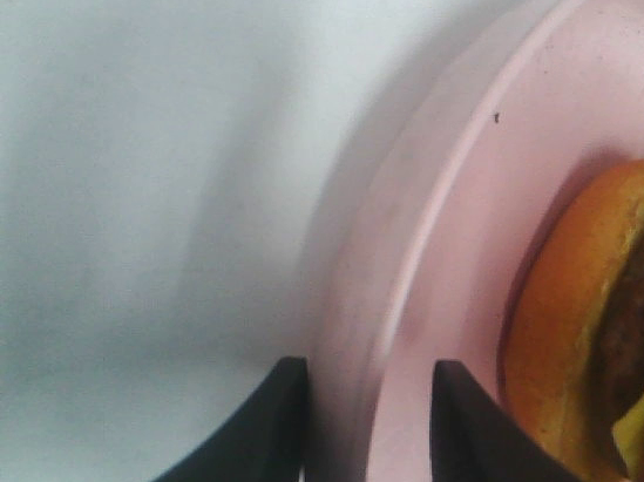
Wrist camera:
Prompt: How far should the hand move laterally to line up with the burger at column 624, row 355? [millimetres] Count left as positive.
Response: -59

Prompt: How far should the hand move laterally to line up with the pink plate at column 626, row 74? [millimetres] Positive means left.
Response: -74

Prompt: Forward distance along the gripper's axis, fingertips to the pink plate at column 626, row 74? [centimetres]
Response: 7.4

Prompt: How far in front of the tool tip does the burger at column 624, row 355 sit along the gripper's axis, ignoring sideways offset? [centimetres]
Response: 1.9

